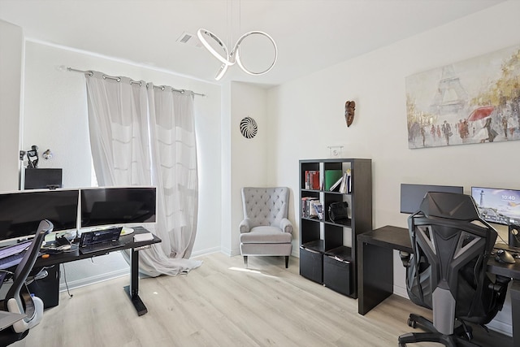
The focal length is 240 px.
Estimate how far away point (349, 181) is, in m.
2.689
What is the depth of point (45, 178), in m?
2.488
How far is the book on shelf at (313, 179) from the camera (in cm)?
312.1
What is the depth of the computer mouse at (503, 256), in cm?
161.8
